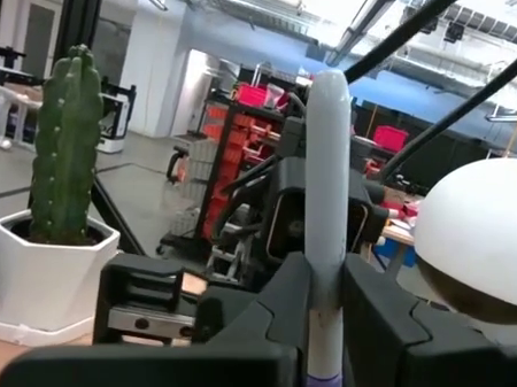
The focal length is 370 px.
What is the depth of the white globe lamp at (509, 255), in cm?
41.5
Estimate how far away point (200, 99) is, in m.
5.33
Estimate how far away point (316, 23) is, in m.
4.77
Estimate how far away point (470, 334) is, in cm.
6.0
